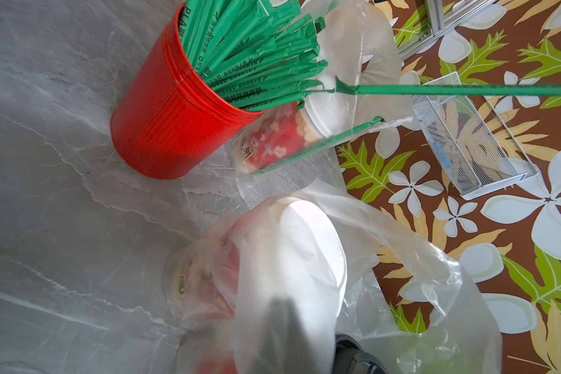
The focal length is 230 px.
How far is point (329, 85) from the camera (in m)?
0.273
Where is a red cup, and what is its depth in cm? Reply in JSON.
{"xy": [174, 121], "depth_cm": 20.3}
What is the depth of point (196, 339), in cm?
24.4
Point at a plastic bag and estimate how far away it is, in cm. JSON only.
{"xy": [263, 358], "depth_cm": 6.4}
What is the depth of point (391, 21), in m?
0.620
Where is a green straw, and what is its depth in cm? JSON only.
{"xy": [339, 138], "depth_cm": 29.6}
